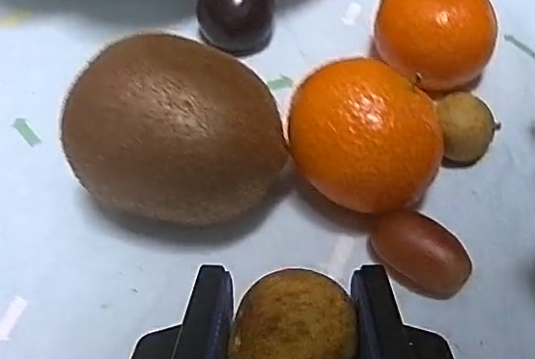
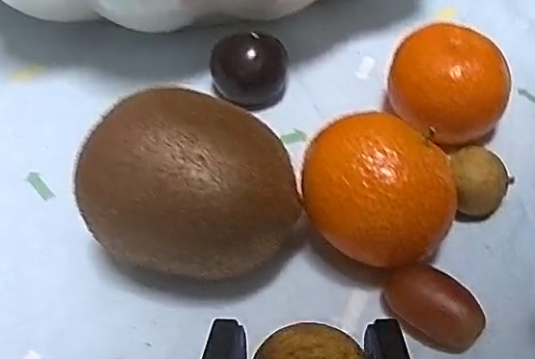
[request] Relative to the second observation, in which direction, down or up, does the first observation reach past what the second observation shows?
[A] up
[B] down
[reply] B
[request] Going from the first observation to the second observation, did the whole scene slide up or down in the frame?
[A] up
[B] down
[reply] B
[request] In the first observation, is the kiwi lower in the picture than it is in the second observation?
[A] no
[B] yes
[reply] A
